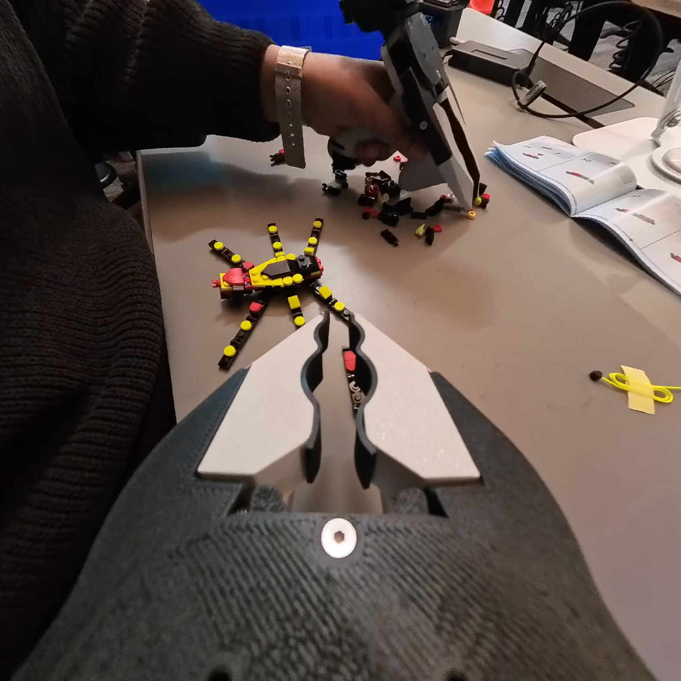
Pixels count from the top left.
**Question:** Which is closer to where the photo was taken from, the spot at (221,453) or the spot at (657,358)?
**Answer:** Going with the spot at (221,453).

**Question:** distance camera the spot at (515,175)
**Answer:** Close to 33.4 centimetres.

**Question:** How much distance separates the camera from the spider-like model at pixel (272,276)?
**Answer:** It's roughly 22.9 centimetres from the lens.

**Question:** Measure the straight-line distance from the spot at (515,175) to the spot at (582,384).
**Answer:** They're about 26.0 centimetres apart.

**Question:** depth of the spot at (582,384)
**Answer:** It's roughly 20.7 centimetres from the lens.

**Question:** Roughly how far is the spot at (144,5) from the spider-like model at pixel (272,276) in the actual scene?
**Answer:** Approximately 24.3 centimetres.

**Question:** Tell me how far into the scene the spot at (367,211) sits, measured from the camera.
**Answer:** That's 29.6 centimetres.

